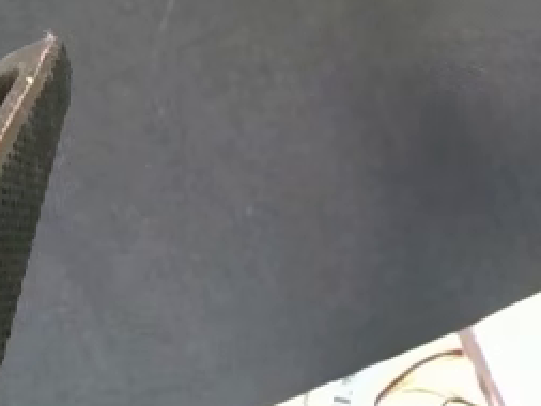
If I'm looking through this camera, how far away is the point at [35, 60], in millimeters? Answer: Approx. 109 millimetres.
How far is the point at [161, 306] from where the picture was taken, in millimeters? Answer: Approx. 327 millimetres.
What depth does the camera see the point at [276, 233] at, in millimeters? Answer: Approx. 309 millimetres.
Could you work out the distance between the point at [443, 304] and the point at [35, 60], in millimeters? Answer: Approx. 246 millimetres.
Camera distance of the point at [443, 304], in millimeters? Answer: Approx. 316 millimetres.
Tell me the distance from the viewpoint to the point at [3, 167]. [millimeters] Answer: Approx. 93 millimetres.
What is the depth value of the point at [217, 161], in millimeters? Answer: Approx. 300 millimetres.
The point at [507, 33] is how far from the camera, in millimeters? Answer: Approx. 271 millimetres.
